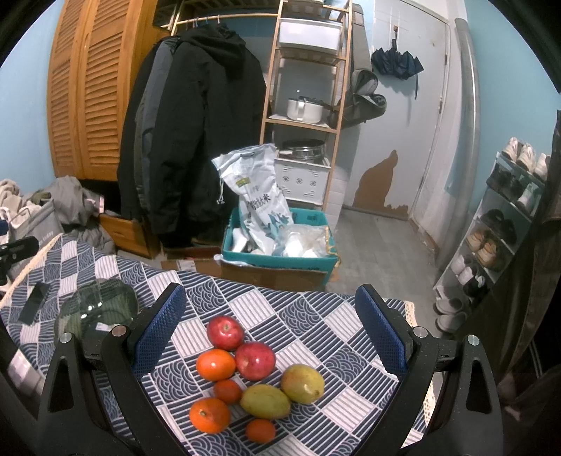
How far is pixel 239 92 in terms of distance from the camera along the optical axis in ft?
2.372

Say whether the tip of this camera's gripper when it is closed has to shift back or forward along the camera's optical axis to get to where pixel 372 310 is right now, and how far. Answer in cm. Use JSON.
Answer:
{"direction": "back", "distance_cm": 4.3}

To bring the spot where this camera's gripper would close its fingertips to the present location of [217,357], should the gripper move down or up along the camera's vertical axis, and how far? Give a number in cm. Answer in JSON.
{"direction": "down", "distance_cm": 17.5}

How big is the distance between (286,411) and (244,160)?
64.2 centimetres

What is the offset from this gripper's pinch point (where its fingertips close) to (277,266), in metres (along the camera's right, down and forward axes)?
(0.016, 0.080, 0.511)

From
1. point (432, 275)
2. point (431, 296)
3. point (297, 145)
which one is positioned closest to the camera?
point (297, 145)

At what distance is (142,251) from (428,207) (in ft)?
6.766

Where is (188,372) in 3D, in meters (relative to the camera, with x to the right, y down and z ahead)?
(-0.149, 0.262, 0.304)

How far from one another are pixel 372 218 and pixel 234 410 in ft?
5.663

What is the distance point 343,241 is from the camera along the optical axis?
138.0cm

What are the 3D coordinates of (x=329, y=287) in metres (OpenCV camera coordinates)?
(0.292, 0.309, 1.041)

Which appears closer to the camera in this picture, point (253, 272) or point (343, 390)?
point (343, 390)

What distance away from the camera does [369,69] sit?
0.644 m

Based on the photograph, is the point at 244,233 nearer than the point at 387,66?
Yes

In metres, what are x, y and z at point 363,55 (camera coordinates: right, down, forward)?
(0.377, -0.701, 0.619)

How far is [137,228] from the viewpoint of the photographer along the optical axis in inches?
34.92

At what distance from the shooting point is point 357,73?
64.9 centimetres

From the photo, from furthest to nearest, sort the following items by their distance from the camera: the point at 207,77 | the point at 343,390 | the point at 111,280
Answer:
the point at 207,77 > the point at 111,280 > the point at 343,390

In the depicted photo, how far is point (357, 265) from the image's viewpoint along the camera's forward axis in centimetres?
118.7

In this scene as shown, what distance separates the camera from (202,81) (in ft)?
1.830

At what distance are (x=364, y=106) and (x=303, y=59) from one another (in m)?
0.386

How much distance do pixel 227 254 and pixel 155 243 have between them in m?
0.593

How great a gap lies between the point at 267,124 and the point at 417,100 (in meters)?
1.333

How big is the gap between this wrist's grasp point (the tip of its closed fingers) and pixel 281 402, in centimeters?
25.9

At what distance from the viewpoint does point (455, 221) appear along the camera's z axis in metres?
1.040

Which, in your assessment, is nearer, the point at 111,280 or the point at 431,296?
the point at 111,280

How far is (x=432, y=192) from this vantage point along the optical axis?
4.609 feet
